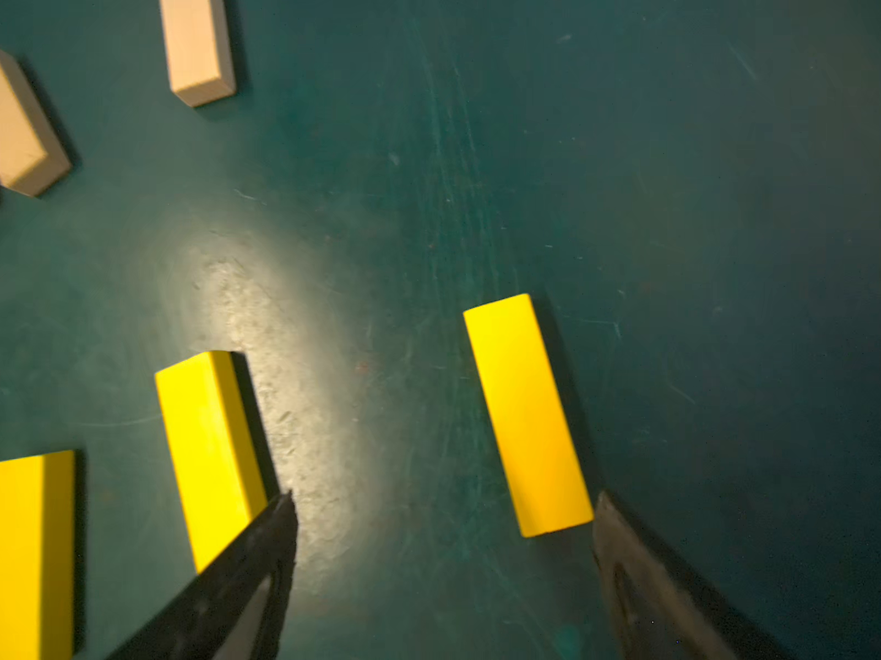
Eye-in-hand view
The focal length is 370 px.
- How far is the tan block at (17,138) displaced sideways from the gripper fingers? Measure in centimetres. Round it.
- left 24 cm
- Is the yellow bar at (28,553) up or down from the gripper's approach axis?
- down
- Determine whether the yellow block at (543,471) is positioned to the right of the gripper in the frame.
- yes
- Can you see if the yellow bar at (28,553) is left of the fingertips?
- yes
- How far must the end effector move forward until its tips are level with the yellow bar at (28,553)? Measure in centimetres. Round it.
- about 5 cm
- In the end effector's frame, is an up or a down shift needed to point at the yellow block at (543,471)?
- down
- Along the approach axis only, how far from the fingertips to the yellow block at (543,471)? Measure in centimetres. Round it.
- about 5 cm
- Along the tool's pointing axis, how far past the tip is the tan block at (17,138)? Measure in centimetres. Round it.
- about 16 cm
